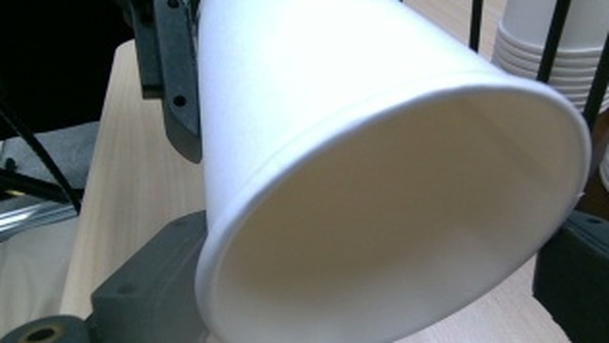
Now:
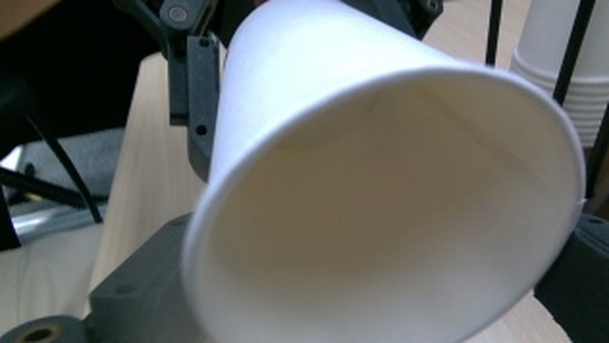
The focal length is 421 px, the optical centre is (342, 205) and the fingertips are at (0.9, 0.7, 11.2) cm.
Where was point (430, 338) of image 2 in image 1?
[423, 317]
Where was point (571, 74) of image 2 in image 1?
[557, 45]
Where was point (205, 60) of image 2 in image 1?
[176, 23]
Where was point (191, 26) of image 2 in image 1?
out of view
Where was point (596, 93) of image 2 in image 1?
[583, 64]
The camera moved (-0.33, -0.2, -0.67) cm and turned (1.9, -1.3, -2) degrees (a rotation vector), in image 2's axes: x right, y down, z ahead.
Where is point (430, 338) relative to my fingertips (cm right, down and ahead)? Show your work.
Match in image 1: (423, 317)
Lens distortion: small
Corrected for the turn = (423, 317) rotated by (-1.9, 1.3, 2) degrees = (430, 336)
Shift in y = 336 − 338 = -2 px, too small to triangulate
Depth by eye ≈ 8.4 cm
Right of the camera = (x − centre x) × depth ÷ focal length = (430 − 342) × 8.4 ÷ 421 = 1.8 cm
Down from the camera = (y − centre y) × depth ÷ focal length = (338 − 205) × 8.4 ÷ 421 = 2.7 cm
From the fingertips = (right, down, depth) − fingertips = (1.8, 2.7, 8.4) − (0.9, 0.7, 11.2) = (0.9, 2.0, -2.8) cm
Would the fingertips close on that exact spot? maybe
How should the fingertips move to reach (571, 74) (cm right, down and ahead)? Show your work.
Match in image 1: (557, 45)
Lens distortion: small
Corrected for the turn = (557, 45) rotated by (-1.9, 1.3, 2) degrees = (572, 67)
Shift in y = 67 − 74 = -7 px, too small to triangulate
Depth by eye ≈ 21.6 cm
Right of the camera ≈ 11.9 cm
Down from the camera ≈ -6.8 cm
From the fingertips = (right, down, depth) − fingertips = (11.9, -6.8, 21.6) − (0.9, 0.7, 11.2) = (11.0, -7.5, 10.4) cm
Would the fingertips close on that exact spot? no
